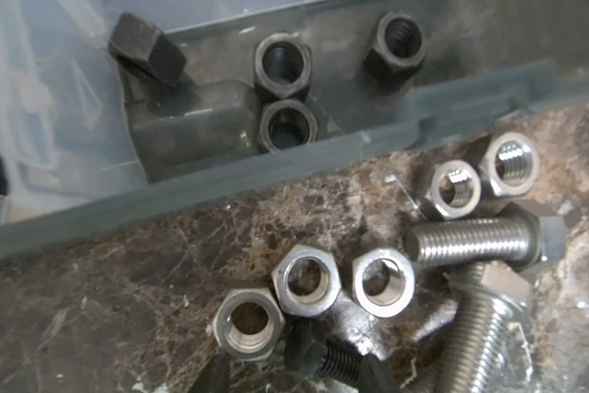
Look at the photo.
To push the shiny silver hex-head bolt seen at (x=523, y=238) toward the black screw seen at (x=315, y=355), which side of the shiny silver hex-head bolt seen at (x=523, y=238) does my hand go on, right or left, from the camera's view? -> right
If this photo were flipped left-to-right, on which side would the grey plastic organiser box seen at (x=539, y=45) appear, left or right? -> left
If someone looked at this image through the back of the sheet, on which side of the black screw seen at (x=315, y=355) would they see the shiny silver hex-head bolt seen at (x=523, y=238), right or left? -> left
Which edge of the photo, left or right, is the grey plastic organiser box seen at (x=539, y=45) farther from? -> left
